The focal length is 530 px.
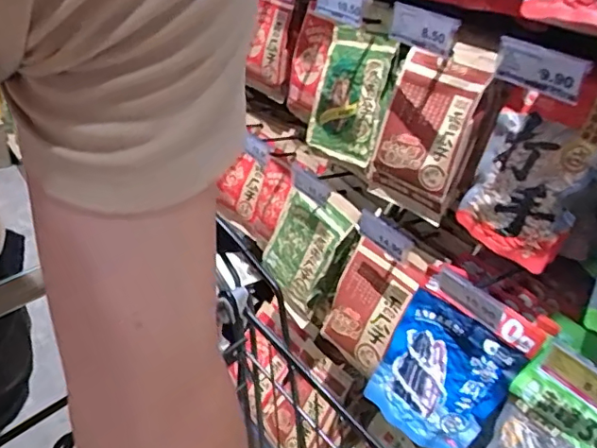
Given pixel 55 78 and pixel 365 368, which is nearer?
pixel 55 78

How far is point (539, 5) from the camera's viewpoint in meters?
0.529

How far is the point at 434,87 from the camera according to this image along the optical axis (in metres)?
0.712

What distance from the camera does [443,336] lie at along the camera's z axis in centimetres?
77.1

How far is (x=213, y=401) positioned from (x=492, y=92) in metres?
0.588

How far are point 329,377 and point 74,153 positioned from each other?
38.47 inches

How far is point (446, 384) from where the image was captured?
30.11 inches

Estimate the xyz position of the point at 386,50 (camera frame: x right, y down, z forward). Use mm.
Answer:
(133, -262, 798)

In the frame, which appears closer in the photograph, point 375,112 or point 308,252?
point 375,112

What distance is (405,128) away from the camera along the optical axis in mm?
740

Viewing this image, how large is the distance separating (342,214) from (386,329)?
0.212 m

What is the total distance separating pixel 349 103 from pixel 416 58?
15.2 cm

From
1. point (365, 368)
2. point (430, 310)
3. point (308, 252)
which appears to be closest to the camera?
point (430, 310)

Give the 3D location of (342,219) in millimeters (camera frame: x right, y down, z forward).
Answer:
(77, -7, 922)

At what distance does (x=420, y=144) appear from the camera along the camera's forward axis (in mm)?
727

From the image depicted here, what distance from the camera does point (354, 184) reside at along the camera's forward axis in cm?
98.2

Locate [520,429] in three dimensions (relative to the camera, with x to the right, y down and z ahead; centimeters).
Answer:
(28.7, 26.6, 68.5)

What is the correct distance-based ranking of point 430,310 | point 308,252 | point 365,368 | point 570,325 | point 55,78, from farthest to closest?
point 308,252 → point 365,368 → point 430,310 → point 570,325 → point 55,78

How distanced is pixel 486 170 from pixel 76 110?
0.651m

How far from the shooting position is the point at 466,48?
27.74 inches

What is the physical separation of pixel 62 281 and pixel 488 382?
668 mm

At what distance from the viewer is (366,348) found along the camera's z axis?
873 mm
